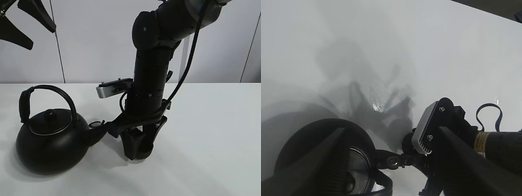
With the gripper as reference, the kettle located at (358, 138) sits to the left.
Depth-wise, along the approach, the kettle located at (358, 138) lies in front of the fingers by 12.9 centimetres.
